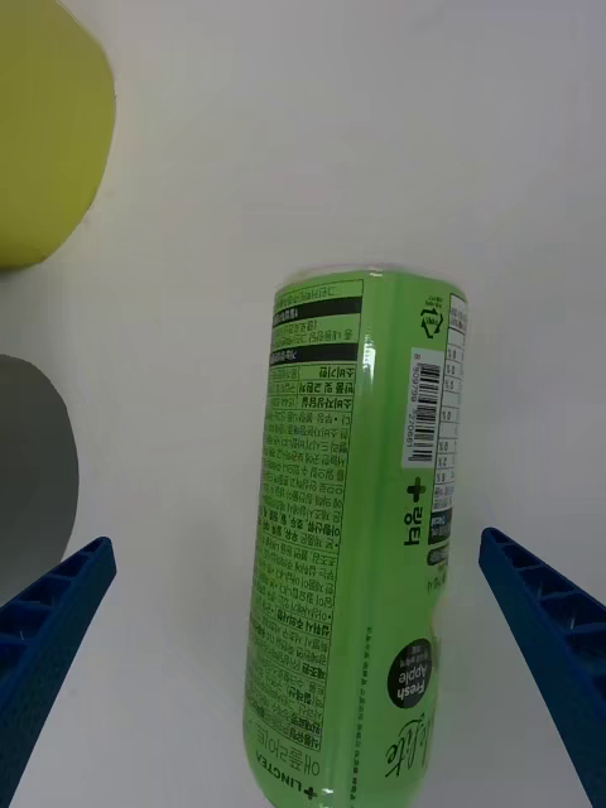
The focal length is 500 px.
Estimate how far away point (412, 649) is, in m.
0.141
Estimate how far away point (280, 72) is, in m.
0.225
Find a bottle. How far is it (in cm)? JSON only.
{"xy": [352, 530], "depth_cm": 13.6}
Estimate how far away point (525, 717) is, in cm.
17.0
